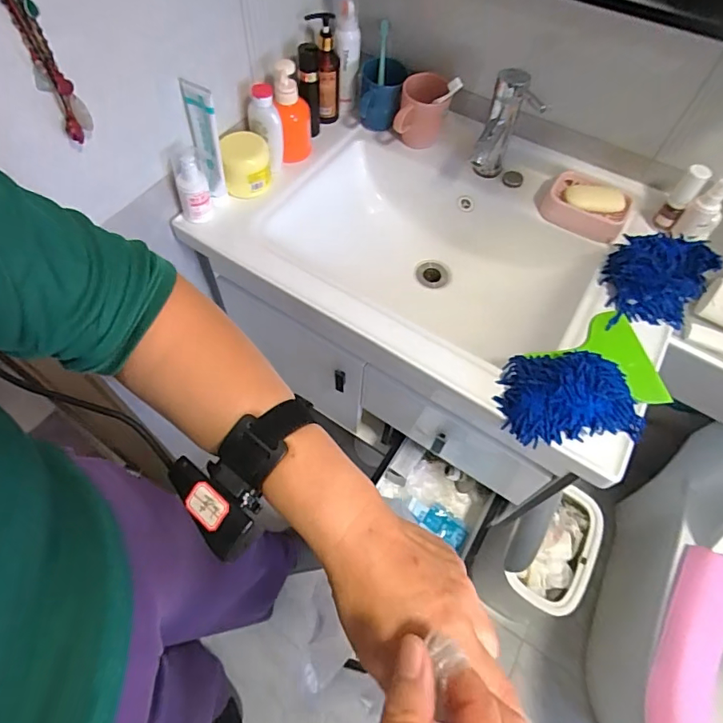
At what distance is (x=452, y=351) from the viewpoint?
640 millimetres

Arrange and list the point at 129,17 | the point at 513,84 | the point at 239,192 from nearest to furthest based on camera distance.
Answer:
the point at 129,17 → the point at 513,84 → the point at 239,192

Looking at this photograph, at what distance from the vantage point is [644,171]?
74.2cm

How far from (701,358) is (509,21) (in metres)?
0.672

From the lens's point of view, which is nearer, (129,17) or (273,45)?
(129,17)

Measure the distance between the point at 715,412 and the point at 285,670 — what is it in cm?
102.8

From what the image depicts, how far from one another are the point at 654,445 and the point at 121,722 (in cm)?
120.0

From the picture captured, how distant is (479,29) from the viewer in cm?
85.1

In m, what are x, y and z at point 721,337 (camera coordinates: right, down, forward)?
(0.580, -0.046, 0.800)

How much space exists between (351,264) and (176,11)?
18.11 inches

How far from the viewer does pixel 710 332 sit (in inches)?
31.61

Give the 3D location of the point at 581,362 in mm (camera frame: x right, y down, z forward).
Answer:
(258, -3, 584)

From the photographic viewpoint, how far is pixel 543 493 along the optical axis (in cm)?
73.2

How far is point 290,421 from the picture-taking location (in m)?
0.317

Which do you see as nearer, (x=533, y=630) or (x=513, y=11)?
(x=513, y=11)

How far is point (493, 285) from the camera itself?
843 millimetres

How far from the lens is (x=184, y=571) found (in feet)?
1.625

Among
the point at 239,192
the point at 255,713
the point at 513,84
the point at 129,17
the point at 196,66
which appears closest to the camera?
the point at 129,17

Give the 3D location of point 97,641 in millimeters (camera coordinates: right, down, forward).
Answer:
(-166, 172, 316)

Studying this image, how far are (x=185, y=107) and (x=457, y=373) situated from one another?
1.712 ft

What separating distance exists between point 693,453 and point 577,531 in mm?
283

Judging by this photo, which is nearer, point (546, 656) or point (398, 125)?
point (398, 125)

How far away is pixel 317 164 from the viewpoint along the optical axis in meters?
0.831
